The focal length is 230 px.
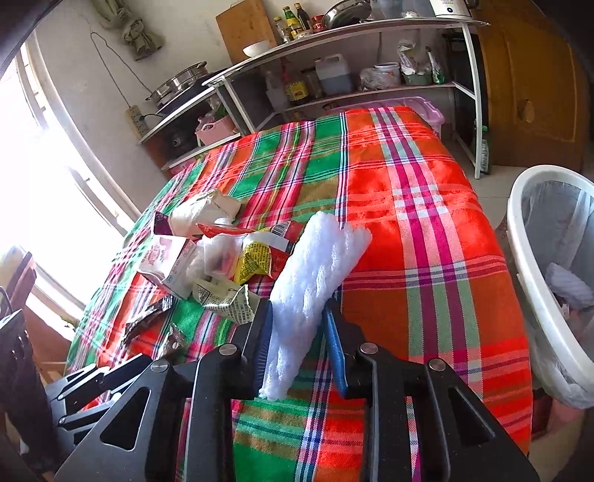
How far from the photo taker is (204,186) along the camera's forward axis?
0.367 metres

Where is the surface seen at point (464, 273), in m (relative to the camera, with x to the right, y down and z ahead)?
(0.105, 0.015, 0.113)

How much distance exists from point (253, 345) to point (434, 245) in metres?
0.129

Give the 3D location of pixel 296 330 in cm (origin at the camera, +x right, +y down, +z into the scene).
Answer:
(0.0, 4.0, 10.7)

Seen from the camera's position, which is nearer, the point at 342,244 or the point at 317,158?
the point at 342,244

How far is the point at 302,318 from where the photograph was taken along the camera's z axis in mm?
108

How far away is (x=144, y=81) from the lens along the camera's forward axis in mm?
961

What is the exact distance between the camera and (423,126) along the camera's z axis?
24.8cm

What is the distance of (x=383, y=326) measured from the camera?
11.8 centimetres

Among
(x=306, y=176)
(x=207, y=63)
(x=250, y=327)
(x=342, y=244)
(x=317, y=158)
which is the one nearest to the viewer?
(x=250, y=327)

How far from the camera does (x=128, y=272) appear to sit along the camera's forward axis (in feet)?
0.944

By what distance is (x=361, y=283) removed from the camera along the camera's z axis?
0.141 metres

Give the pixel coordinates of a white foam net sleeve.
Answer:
(319, 267)

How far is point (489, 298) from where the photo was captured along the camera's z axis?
9.7 centimetres

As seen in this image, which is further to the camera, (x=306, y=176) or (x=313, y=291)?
(x=306, y=176)

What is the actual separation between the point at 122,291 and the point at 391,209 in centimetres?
35.4

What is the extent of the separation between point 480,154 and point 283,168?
0.956 m

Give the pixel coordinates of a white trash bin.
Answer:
(535, 289)

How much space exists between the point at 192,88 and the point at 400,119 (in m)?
0.985
